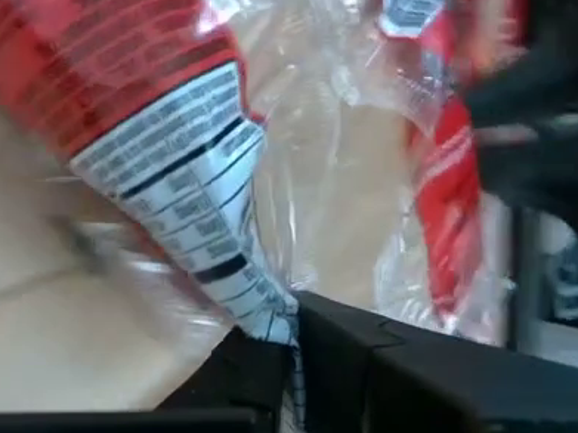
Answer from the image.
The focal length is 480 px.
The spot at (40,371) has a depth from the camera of 0.122 meters.
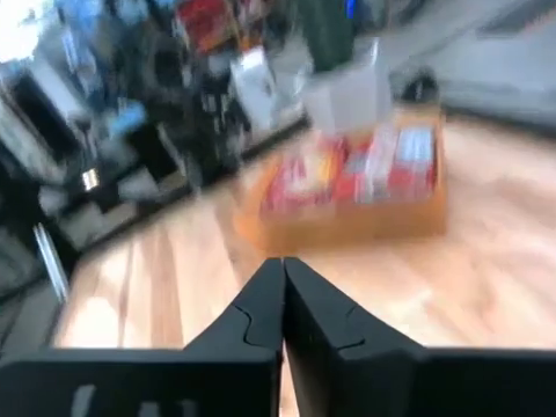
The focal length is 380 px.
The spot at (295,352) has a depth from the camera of 0.087 meters.
